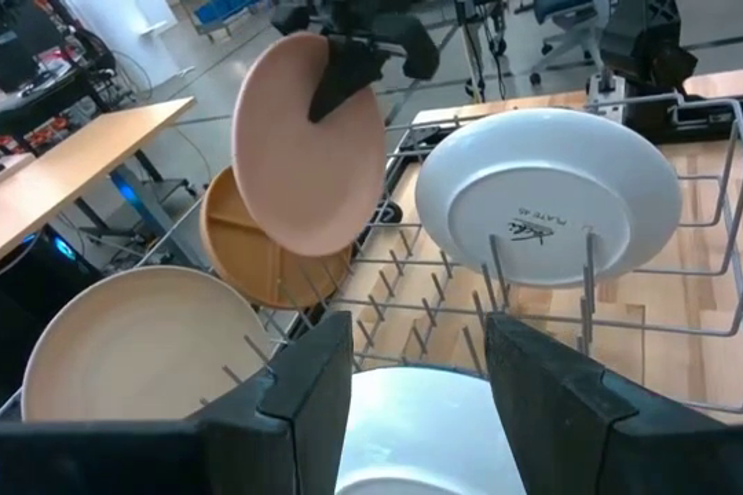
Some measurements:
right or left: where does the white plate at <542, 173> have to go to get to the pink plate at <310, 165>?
left
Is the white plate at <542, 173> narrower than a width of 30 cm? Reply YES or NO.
YES
